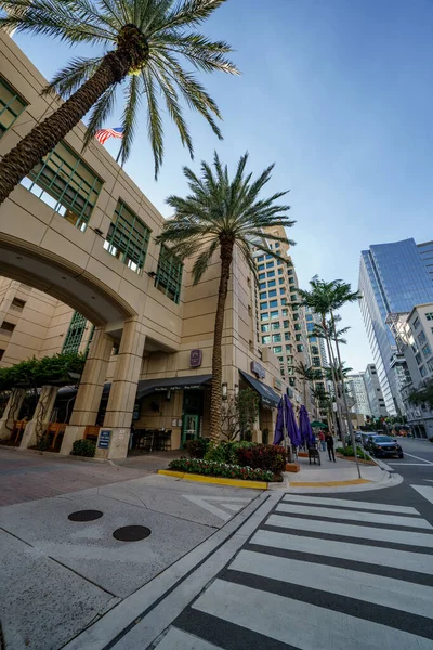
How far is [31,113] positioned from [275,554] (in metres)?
18.5

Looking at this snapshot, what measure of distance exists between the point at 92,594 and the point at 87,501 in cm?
406

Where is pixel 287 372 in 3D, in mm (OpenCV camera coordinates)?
(15724, 10443, 56156)

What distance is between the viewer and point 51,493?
270 inches

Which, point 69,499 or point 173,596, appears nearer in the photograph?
point 173,596

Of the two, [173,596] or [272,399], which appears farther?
[272,399]

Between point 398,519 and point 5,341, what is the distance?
34.5 meters

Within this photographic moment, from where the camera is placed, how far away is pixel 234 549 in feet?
13.6

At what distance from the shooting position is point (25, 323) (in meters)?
28.6

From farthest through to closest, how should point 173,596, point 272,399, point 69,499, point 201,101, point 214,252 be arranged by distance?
point 214,252 > point 272,399 > point 201,101 > point 69,499 > point 173,596

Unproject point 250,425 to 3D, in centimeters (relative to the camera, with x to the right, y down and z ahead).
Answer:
(188, 551, 1395)

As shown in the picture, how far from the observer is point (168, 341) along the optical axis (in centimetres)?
1888

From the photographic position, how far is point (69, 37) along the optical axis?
9.23m

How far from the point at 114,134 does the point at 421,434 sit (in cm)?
8954

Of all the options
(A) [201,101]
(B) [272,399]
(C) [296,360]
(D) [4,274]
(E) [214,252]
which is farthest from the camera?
(C) [296,360]

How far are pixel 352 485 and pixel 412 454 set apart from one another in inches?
716

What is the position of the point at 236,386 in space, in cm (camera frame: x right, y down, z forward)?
(131, 400, 1658)

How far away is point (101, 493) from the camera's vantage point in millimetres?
7066

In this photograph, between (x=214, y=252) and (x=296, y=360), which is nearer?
(x=214, y=252)

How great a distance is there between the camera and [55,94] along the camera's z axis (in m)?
12.7

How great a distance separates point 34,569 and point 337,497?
749cm

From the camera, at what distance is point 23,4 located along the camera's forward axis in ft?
26.3

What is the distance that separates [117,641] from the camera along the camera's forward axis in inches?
90.4
